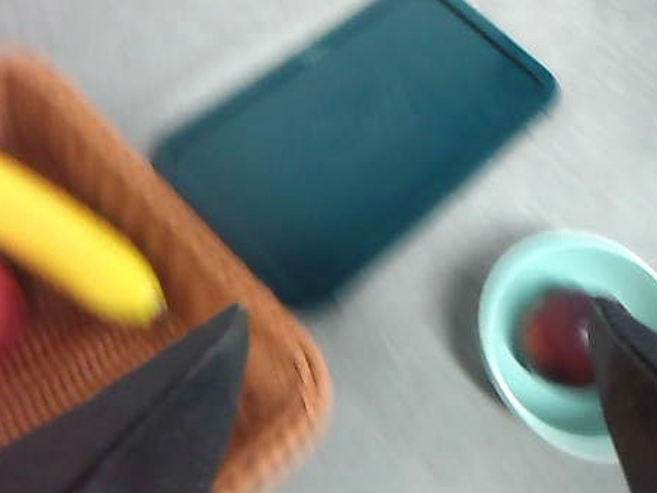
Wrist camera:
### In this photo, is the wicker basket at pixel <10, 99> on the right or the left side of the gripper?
Left.

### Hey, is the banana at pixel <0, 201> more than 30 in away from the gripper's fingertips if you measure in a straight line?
Nope.

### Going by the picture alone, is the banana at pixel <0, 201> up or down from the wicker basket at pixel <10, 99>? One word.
Down.

